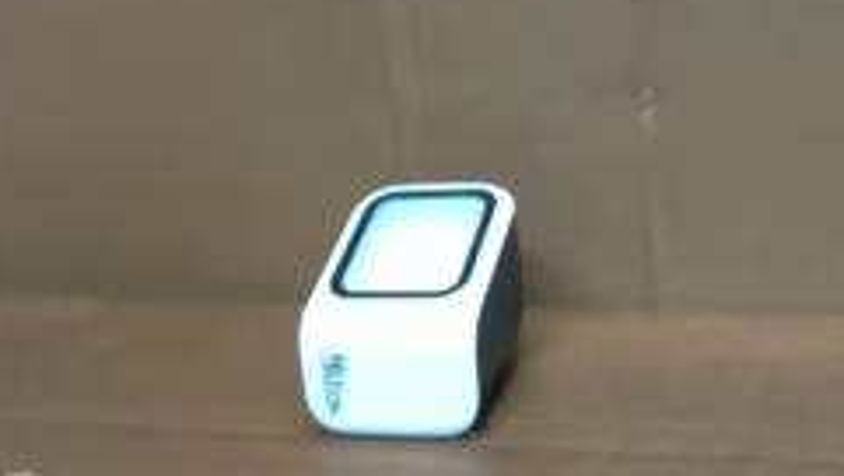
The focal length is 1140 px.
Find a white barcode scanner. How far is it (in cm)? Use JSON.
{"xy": [414, 299], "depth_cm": 53.9}
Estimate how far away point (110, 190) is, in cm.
76.3
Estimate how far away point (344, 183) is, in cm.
69.8
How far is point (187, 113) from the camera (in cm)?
71.5
